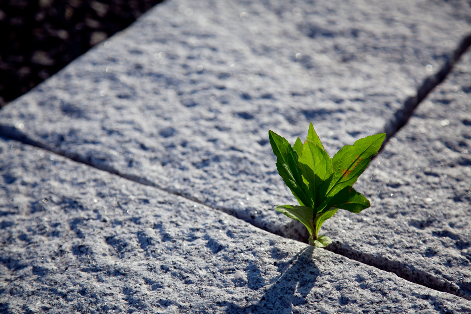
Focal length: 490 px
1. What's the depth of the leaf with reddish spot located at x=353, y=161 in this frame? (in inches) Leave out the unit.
12.2
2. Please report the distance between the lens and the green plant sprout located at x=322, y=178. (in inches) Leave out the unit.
12.2
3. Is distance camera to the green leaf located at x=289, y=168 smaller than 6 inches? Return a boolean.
False
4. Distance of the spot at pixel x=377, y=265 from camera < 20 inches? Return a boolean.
True
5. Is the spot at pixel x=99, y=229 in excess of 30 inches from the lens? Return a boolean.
False
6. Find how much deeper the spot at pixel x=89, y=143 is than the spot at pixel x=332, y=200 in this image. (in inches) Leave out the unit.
4.3
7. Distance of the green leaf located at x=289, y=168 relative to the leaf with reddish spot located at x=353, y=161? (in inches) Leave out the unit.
1.6
